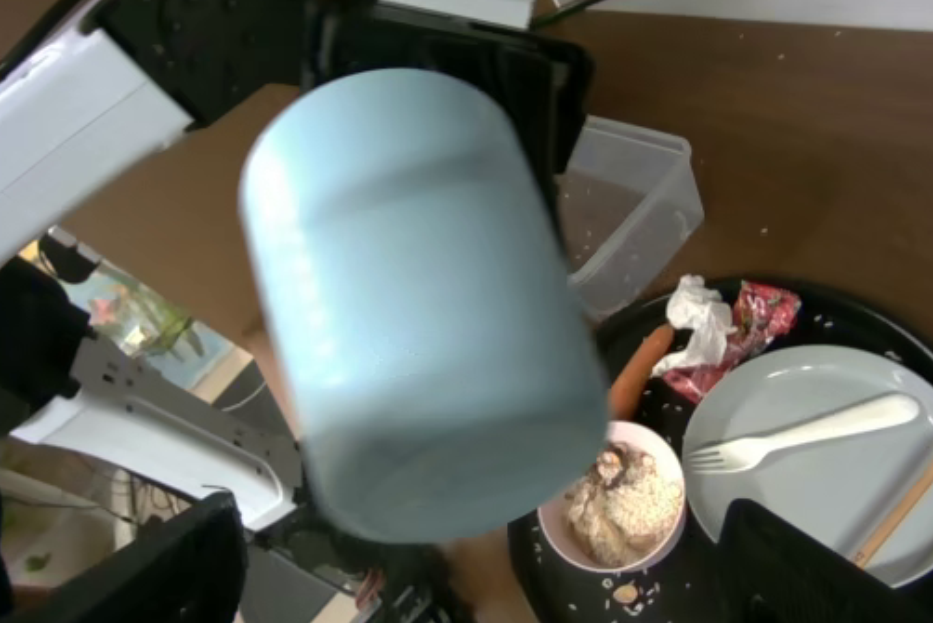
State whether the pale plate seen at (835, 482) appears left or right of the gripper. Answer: Right.
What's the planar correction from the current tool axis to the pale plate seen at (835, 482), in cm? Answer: Right by 26.0 centimeters and down by 22.3 centimeters.
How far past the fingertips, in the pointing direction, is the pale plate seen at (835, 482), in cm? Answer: 26.9 centimeters.
